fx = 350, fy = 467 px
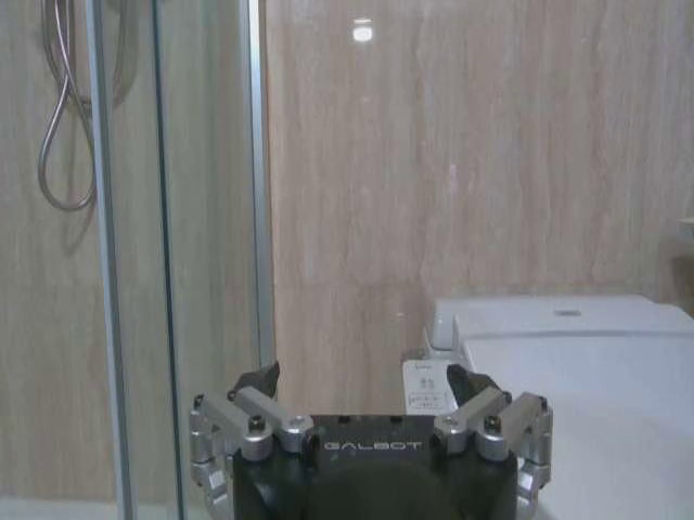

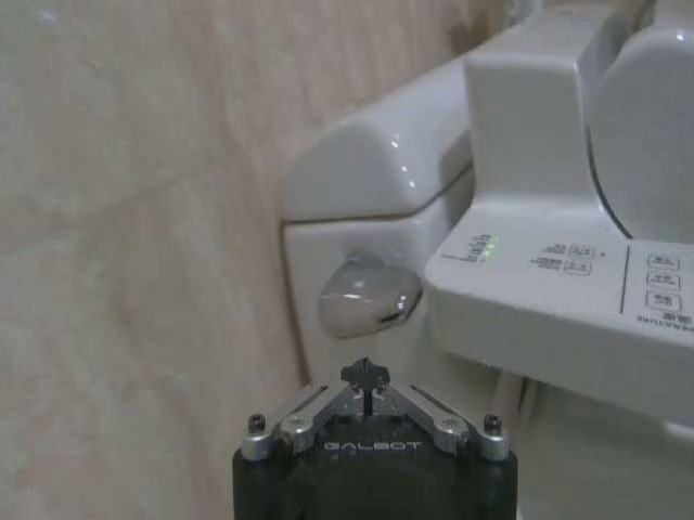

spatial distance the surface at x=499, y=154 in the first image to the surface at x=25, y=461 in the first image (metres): 1.285
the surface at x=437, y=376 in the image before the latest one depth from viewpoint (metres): 0.564
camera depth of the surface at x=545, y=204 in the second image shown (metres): 0.224
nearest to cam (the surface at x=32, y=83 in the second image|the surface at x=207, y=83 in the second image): surface at x=32, y=83 in the second image
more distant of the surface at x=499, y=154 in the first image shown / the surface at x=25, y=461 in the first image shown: surface at x=25, y=461 in the first image shown
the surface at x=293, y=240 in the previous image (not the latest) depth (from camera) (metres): 0.832
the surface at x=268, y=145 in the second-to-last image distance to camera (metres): 0.807
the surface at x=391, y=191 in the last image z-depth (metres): 0.261
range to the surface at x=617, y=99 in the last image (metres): 0.187
